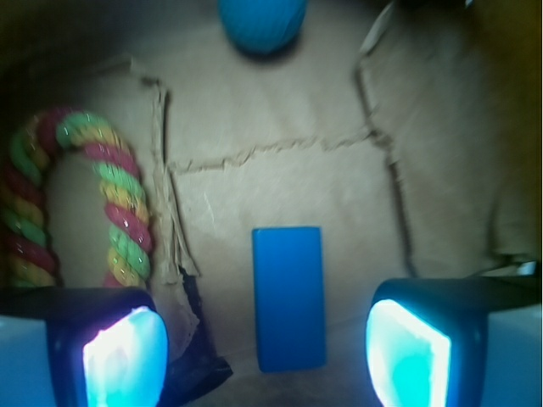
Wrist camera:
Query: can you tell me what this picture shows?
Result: a gripper with two glowing fingertips is over a creased brown surface with a blue rectangular block between them, a twisted pink, green and yellow rope-like thing on the left and a blue ball at the top.
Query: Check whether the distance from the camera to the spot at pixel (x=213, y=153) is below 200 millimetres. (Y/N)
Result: Y.
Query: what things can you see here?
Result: a blue block, a blue ball, a twisted multicoloured rope-like thing, creased brown cardboard or paper, a dark scrap and gripper fingers
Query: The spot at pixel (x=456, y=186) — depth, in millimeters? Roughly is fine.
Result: 140 millimetres.
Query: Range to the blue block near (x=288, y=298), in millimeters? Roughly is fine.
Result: 116 millimetres.
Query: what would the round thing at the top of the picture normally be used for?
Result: playing, like a toy ball
